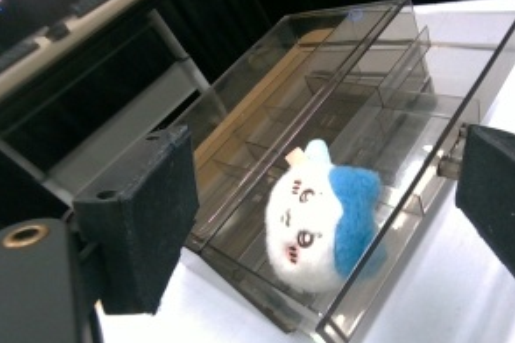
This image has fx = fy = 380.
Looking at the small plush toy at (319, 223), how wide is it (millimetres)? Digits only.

53

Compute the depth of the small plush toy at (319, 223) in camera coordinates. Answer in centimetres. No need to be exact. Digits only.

17

